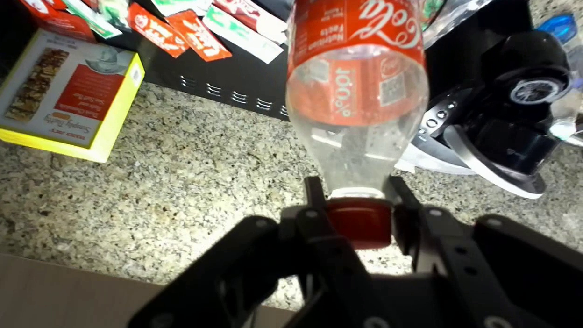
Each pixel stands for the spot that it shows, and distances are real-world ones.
From the spot at (272,76) to the spot at (211,42) it is 4 in.
The depth of the spot at (102,112) is 18 in.
As far as I can tell, the spot at (299,191) is 26 in from the camera.
